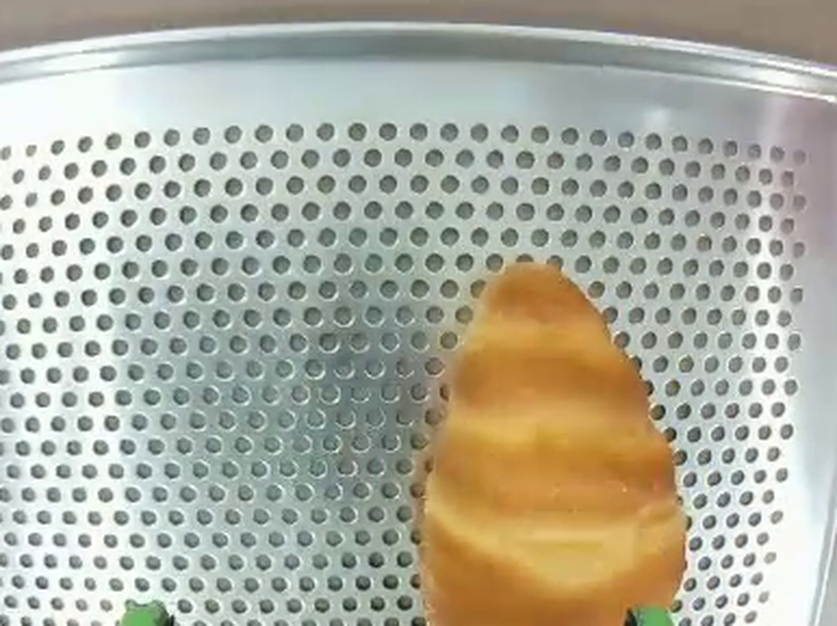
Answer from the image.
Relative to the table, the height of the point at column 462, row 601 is 4.0 cm.
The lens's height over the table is 21.0 cm.
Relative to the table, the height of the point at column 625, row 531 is 4.9 cm.
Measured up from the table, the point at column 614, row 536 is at 4.9 cm.
